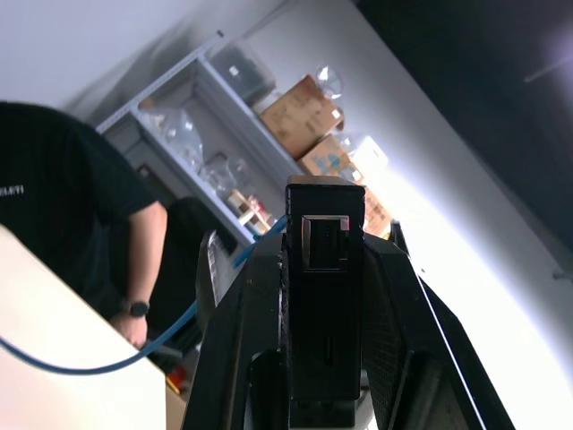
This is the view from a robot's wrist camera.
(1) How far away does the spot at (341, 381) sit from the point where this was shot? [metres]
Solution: Around 0.096 metres.
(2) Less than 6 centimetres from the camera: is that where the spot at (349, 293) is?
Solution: no
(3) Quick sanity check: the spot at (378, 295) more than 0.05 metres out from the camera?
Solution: yes
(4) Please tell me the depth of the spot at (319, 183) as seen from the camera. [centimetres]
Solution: 9.4 centimetres, roughly.
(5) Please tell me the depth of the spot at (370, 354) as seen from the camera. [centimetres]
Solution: Around 8.3 centimetres.
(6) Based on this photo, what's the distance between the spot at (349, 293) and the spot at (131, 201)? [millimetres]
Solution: About 962 millimetres apart.
